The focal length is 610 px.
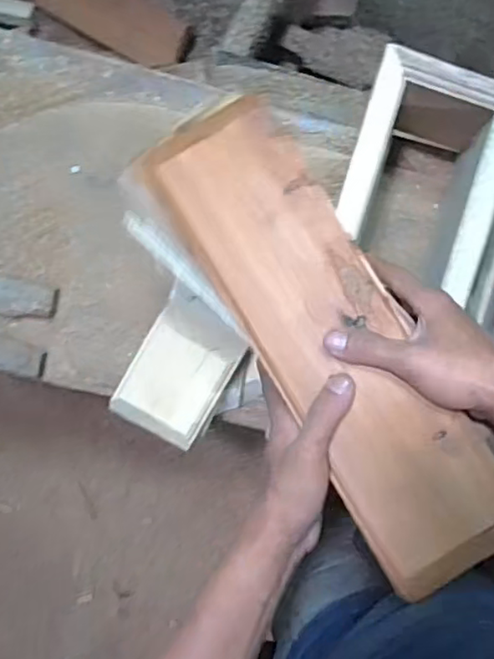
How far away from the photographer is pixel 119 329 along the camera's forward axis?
2.697 feet

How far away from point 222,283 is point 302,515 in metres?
0.176

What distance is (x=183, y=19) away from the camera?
1185 mm

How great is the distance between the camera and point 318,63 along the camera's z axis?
3.765ft

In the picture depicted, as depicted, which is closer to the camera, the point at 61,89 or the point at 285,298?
the point at 285,298

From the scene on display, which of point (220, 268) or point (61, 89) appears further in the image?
point (61, 89)

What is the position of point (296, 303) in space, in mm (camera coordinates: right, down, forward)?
(38, -19, 448)

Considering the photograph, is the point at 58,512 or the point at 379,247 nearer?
the point at 379,247

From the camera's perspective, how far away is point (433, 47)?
1.608 m

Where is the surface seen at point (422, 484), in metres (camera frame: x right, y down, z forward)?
(0.126, 0.110, 0.423)

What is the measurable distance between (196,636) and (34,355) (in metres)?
0.511

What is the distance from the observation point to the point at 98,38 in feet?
4.006

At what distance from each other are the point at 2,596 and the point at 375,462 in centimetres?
134.5

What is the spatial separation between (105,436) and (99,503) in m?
0.156

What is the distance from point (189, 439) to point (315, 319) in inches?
13.72

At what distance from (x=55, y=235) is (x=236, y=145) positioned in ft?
1.433

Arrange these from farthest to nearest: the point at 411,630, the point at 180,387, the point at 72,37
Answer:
the point at 72,37 > the point at 180,387 > the point at 411,630

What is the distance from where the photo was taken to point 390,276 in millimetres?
462

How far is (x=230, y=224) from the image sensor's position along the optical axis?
0.462m

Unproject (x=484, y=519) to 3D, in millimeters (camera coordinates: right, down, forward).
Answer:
(167, 133, 410)

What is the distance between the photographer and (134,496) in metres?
1.451

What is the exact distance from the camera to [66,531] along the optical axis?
4.854ft

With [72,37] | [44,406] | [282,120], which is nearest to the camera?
[282,120]
